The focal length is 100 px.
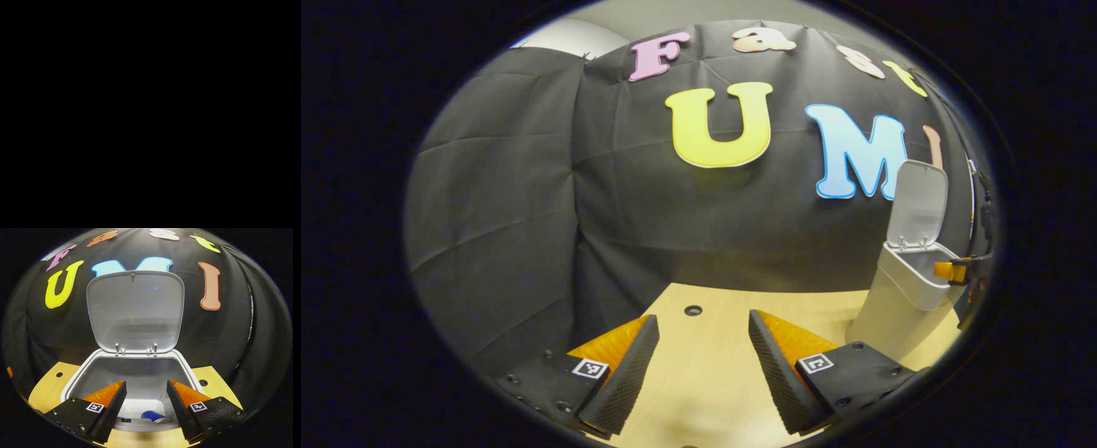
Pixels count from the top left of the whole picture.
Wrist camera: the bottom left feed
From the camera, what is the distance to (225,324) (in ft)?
1.32

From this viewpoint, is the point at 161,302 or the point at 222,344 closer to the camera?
the point at 161,302

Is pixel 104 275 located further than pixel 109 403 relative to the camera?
Yes

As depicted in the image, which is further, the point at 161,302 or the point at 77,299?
the point at 77,299

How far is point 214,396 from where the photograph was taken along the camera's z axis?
27.9 cm

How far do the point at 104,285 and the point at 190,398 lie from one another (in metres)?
0.24

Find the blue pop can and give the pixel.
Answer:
(153, 416)

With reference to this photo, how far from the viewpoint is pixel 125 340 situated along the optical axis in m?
0.21

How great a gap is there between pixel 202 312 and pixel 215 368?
1.504 feet

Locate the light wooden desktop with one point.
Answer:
(45,390)

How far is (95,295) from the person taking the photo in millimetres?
155

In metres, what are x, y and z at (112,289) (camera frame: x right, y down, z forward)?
(-0.062, -0.102, 0.152)

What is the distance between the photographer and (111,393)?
0.10 m

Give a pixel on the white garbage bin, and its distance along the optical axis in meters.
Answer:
(75, 381), 0.117 meters

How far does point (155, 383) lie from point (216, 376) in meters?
0.41

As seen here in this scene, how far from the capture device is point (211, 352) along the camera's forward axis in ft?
1.55

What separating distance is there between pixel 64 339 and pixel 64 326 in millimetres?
97

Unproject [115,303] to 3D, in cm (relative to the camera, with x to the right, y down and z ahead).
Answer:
(-5.9, -7.5, 16.8)

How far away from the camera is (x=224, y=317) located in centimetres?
38.5

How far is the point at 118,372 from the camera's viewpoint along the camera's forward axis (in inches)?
10.13
